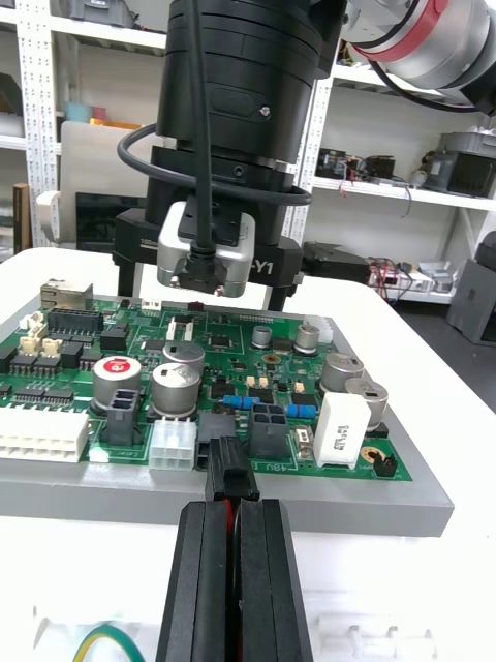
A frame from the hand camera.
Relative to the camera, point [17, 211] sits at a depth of 215.5 cm.
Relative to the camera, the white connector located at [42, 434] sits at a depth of 11.9 cm.
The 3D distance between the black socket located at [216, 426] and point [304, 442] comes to 3.1 cm.
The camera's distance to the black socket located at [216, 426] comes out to 13.2 cm.
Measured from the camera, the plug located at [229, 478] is 10.8 cm away.
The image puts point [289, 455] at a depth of 13.5 cm.
